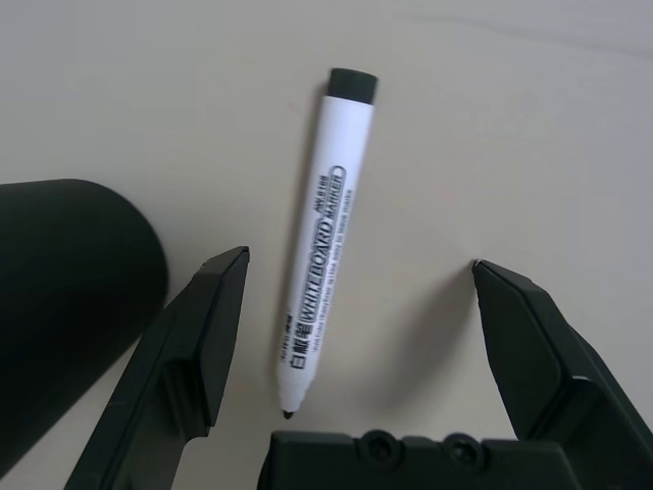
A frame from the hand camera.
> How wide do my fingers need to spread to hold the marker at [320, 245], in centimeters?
about 1.5 centimeters
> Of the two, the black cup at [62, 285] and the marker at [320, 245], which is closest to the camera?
the black cup
